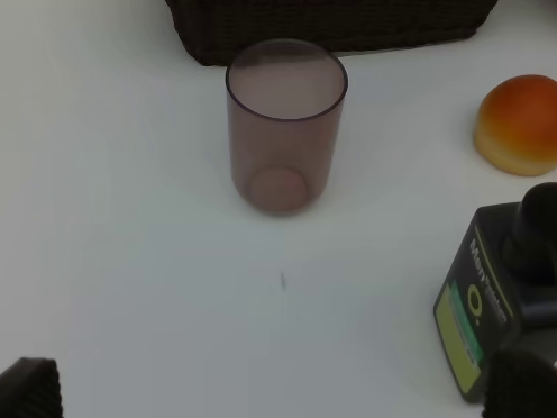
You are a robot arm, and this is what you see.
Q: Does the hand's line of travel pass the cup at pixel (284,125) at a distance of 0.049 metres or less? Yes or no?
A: Yes.
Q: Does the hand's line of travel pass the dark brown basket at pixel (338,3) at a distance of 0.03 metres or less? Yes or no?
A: No.
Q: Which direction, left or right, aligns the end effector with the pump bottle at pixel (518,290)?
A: Right.
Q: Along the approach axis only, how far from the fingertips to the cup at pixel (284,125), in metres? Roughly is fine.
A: 0.24 metres.
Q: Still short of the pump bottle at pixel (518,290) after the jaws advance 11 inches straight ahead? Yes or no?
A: No.
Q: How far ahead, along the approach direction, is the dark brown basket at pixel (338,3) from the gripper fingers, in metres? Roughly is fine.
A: 0.39 metres.
